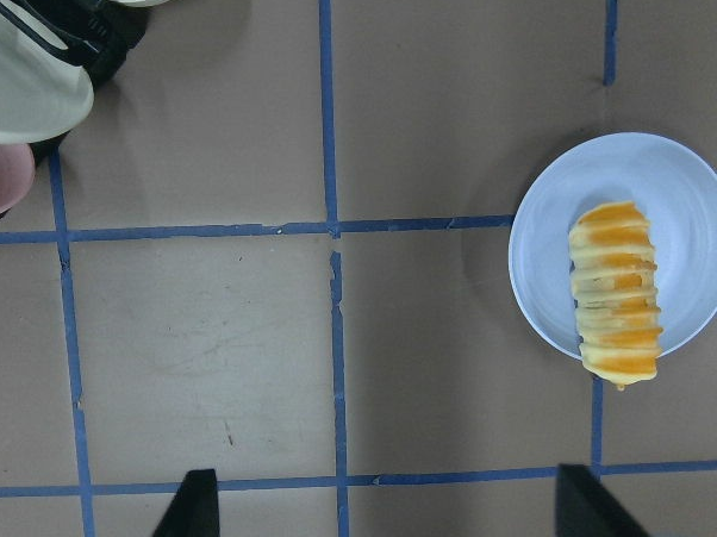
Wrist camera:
Looking through the camera, the plate located at (647, 169) is about 19.0 inches away.
From the fingertips, the distance to the bread comes to 14.1 inches.
The planar move that aligns the end effector with the plate located at (647, 169) is 10.0 inches to the right and 4.7 inches up.
